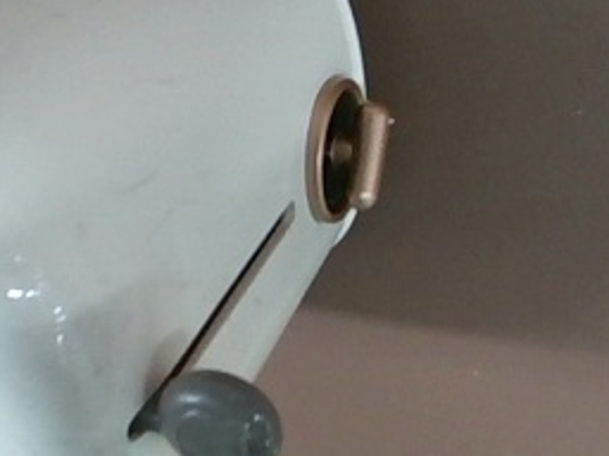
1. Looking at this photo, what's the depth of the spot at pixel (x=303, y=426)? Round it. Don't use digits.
Thirty-nine centimetres.
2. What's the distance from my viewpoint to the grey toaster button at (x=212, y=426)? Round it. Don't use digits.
Seventeen centimetres.
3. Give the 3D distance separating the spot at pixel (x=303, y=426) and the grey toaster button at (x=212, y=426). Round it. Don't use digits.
Twenty-three centimetres.
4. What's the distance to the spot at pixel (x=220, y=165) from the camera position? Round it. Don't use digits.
Nineteen centimetres.
